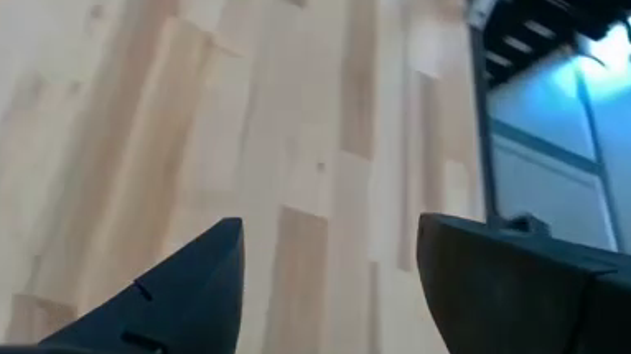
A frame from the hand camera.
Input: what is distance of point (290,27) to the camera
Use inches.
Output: approximately 21.4 inches
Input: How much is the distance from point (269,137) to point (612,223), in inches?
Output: approximately 73.6 inches
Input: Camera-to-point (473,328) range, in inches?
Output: approximately 3.4 inches
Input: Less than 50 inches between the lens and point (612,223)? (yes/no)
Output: no
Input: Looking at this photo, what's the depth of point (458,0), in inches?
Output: approximately 29.0 inches
